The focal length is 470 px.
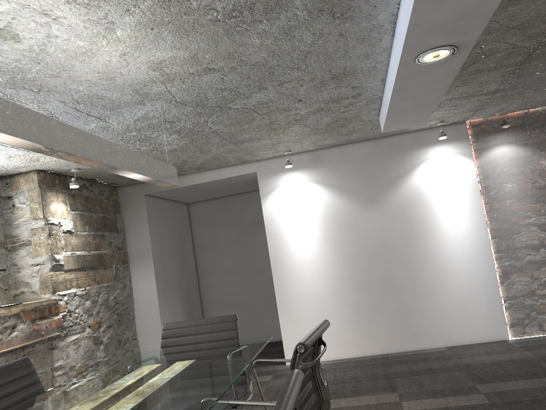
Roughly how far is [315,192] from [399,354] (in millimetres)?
1791

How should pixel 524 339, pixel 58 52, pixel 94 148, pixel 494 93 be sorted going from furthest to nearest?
pixel 524 339 → pixel 494 93 → pixel 58 52 → pixel 94 148

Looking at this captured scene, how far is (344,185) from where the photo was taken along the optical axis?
4.88m

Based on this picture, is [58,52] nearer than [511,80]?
Yes

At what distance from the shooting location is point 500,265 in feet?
14.3

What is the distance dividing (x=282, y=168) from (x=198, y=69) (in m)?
2.63

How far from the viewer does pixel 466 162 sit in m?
4.69

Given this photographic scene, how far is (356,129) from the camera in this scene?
434cm

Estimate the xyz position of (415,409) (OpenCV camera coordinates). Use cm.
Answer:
(94, 135, 312)

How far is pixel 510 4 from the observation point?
88.9 inches

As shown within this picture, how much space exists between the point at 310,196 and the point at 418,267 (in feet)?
4.26

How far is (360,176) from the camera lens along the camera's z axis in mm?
4858

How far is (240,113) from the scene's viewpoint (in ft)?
10.8

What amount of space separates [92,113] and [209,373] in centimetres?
174

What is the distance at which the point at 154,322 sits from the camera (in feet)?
16.8

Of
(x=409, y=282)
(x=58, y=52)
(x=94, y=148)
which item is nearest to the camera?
(x=94, y=148)

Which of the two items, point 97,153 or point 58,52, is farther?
point 58,52

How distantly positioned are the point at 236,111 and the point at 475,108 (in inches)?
89.8

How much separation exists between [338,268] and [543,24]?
2.90 m

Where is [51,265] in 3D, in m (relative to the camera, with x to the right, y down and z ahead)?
(-1.84, 0.50, 3.93)

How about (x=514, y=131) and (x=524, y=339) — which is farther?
(x=524, y=339)

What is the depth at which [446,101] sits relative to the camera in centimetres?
385

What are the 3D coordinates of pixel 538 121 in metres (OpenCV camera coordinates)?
(1.70, -0.53, 3.02)
